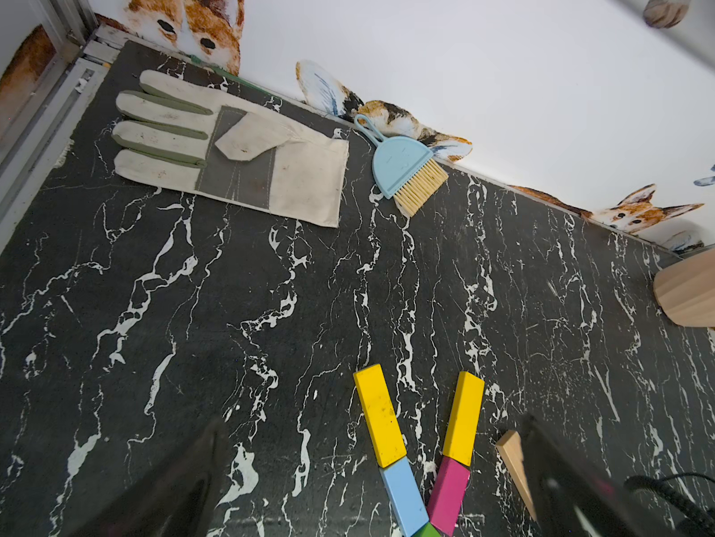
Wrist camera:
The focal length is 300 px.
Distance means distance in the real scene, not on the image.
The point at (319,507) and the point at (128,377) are 8.0in apart.
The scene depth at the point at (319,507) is 11.4in.
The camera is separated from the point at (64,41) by 15.0in.
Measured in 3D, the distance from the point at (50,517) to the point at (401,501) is 11.0in.
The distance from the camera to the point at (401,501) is 11.7in.
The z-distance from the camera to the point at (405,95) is 16.4in.
